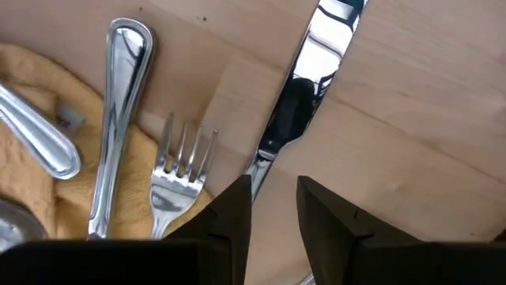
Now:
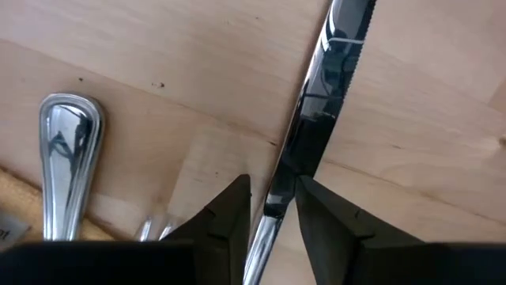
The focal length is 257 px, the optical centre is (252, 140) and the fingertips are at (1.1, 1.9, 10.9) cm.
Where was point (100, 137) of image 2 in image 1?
[150, 59]
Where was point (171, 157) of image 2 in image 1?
[206, 83]
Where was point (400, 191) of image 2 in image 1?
[402, 138]
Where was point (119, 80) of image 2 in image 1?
[171, 11]
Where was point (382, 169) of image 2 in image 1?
[387, 114]
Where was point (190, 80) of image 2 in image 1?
[228, 16]
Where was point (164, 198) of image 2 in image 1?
[197, 120]
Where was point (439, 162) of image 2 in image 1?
[445, 114]
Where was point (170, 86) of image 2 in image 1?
[211, 20]
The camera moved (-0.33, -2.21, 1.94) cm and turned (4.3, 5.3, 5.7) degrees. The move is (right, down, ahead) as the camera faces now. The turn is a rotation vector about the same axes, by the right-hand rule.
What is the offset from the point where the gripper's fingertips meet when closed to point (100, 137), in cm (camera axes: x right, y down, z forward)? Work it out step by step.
In image 1: (150, 59)
Lens distortion: small
With the camera's turn undone = (150, 59) rotated by (-4.3, -5.3, -5.7) degrees = (117, 89)
Disparity in y = 89 - 137 = -48 px
Pixels from centre = 89 - 140 = -51 px
Depth = (focal length × move down - pixels from centre × move ahead) / disparity = (257 × (-2.21) - (-51) × 1.94) / (-48) = (-567.97 - (-98.94)) / (-48) = -469.03 / (-48) = 9.8 cm
Right of the camera = (x - centre x) × depth / focal length = (100 - 252) × 9.8 / 257 = -5.8 cm
Down from the camera = (y - centre y) × depth / focal length = (137 - 140) × 9.8 / 257 = -0.1 cm
Offset = (right, down, depth) - fingertips = (-5.8, -0.1, 9.8) - (1.1, 1.9, 10.9) = (-6.9, -2.0, -1.1) cm
Between the fingers? no
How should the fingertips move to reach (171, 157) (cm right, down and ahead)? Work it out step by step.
In image 1: (206, 83)
Lens distortion: small
With the camera's turn undone = (206, 83) rotated by (-4.3, -5.3, -5.7) degrees = (177, 108)
Disparity in y = 108 - 157 = -49 px
Pixels from centre = 108 - 140 = -32 px
Depth = (focal length × move down - pixels from centre × move ahead) / disparity = (257 × (-2.21) - (-32) × 1.94) / (-49) = (-567.97 - (-62.08)) / (-49) = -505.89 / (-49) = 10.3 cm
Right of the camera = (x - centre x) × depth / focal length = (171 - 252) × 10.3 / 257 = -3.2 cm
Down from the camera = (y - centre y) × depth / focal length = (157 - 140) × 10.3 / 257 = 0.7 cm
Offset = (right, down, depth) - fingertips = (-3.2, 0.7, 10.3) - (1.1, 1.9, 10.9) = (-4.3, -1.2, -0.6) cm
Between the fingers? maybe
